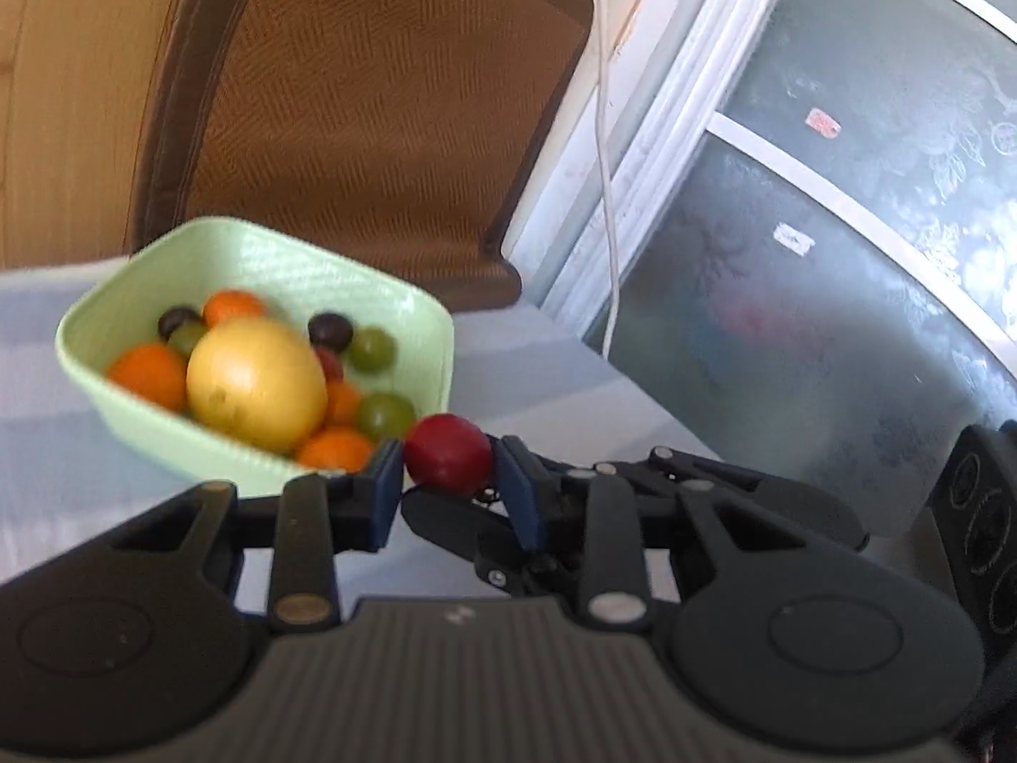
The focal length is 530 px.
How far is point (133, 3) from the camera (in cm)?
21.0
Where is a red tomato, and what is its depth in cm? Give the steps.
Position in the image: (447, 452)
Edges: (439, 488), (459, 417)
Size in pixels = √((459 − 439)² + (488 − 417)²) = 74 px
Real size ≈ 2.2 cm
Depth = focal length × real size ÷ size in pixels = 530 × 2.2 ÷ 74 = 15.8 cm
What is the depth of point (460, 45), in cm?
36.3
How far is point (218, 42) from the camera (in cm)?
24.9
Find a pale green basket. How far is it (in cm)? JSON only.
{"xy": [210, 255], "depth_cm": 29.4}
